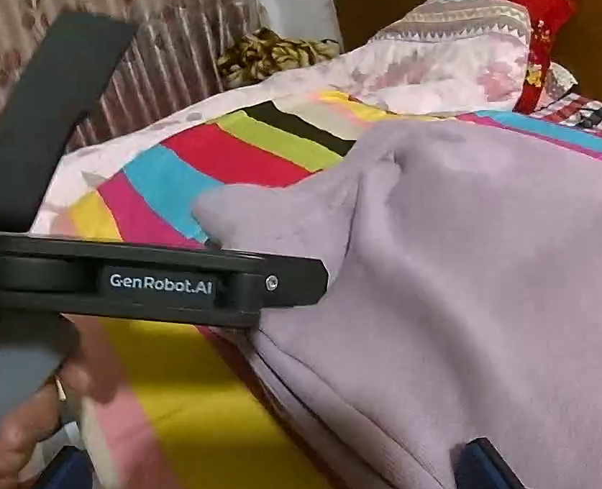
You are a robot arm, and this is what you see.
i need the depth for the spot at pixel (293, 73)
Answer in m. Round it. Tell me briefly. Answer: Looks like 1.5 m.
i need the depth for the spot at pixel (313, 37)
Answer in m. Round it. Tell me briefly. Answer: Looks like 2.2 m.
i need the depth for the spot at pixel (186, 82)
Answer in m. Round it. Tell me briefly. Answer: Looks like 2.1 m.
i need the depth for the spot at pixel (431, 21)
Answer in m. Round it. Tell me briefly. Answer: Looks like 1.2 m.
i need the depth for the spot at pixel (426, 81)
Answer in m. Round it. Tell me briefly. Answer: Looks like 1.1 m.
